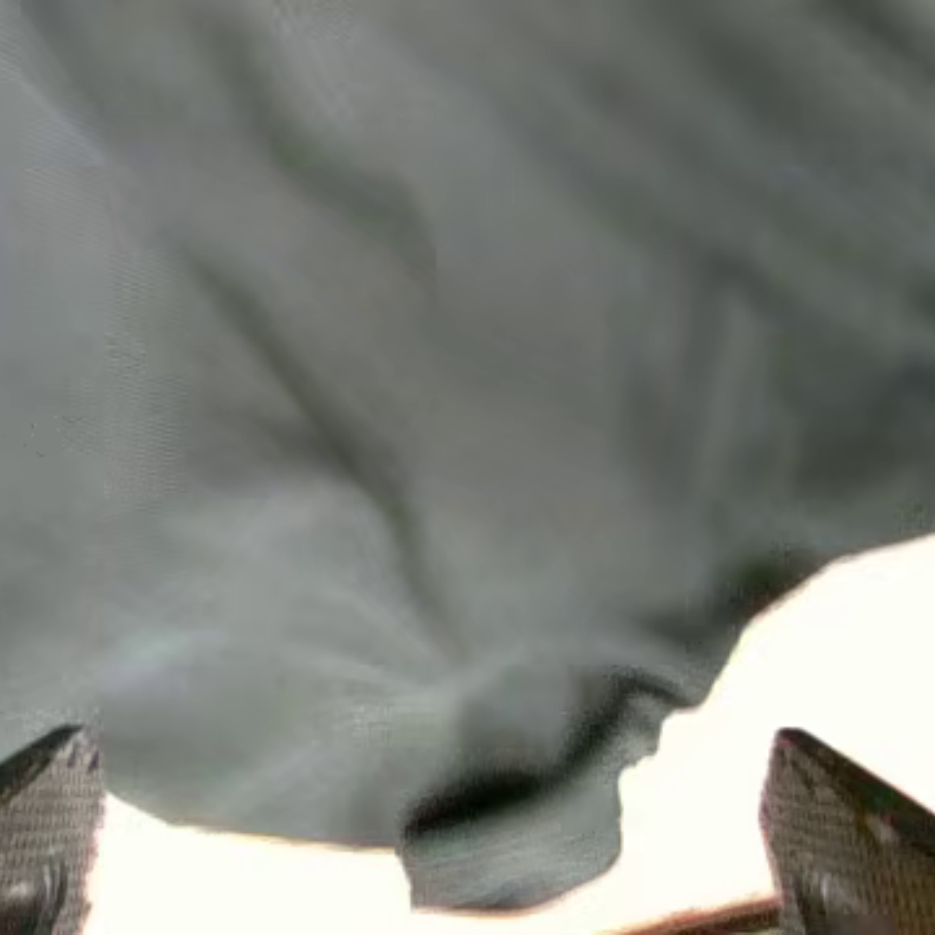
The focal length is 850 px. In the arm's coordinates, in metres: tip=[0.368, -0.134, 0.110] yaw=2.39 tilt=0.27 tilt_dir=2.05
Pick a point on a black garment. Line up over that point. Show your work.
Black garment: pixel (271, 372)
Going straight down, the gripper lands at: (302, 348)
Error right in the picture: about -0.007 m
Error up in the picture: about -0.005 m
Picture right, in the arm's axes = (cos(yaw), sin(yaw)) = (cos(2.39), sin(2.39)) = (-0.731, 0.683)
Picture up, in the arm's axes = (-sin(yaw), cos(yaw)) = (-0.683, -0.731)
Move = error right * picture right + error up * picture up = -0.007 * (-0.731, 0.683) + (-0.005) * (-0.683, -0.731) = (0.009, -0.001) m
New position = tip + move = (0.368, -0.134) + (0.009, -0.001) = (0.377, -0.135) m
Length of the move = sqrt(0.009^2 + (-0.001)^2) = 0.009 m
Lined up already (within 0.02 m)? 0.009 < 0.02, so yes
